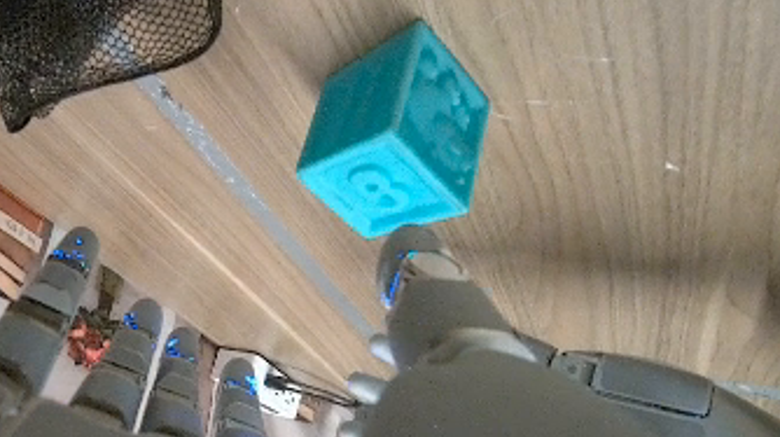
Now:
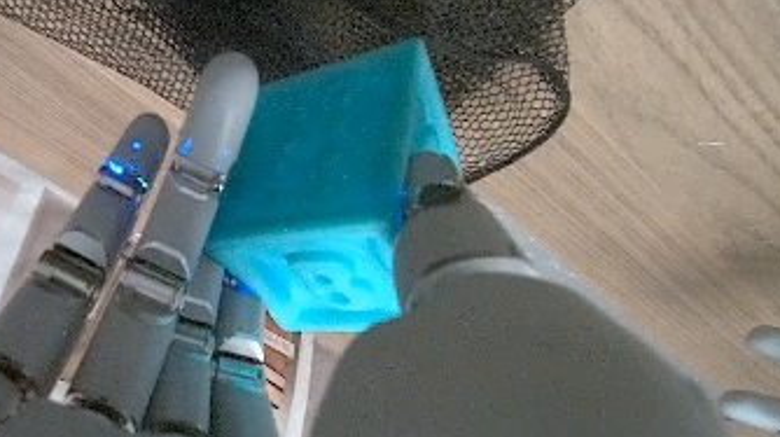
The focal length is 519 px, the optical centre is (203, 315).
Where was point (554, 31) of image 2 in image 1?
out of view
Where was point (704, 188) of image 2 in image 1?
hidden
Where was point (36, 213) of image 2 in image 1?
out of view
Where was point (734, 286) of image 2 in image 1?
hidden
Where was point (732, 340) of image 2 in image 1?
[372, 282]
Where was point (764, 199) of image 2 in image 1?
hidden
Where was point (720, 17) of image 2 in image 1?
out of view
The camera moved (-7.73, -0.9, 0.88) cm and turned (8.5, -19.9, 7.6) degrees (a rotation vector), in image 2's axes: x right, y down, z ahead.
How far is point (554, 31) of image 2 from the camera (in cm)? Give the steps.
Match in image 1: out of view, so can't triangulate
Depth by eye ~ 19.7 cm
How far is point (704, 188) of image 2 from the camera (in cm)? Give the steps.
Match in image 1: hidden, so can't triangulate
Depth by eye ~ 24.8 cm
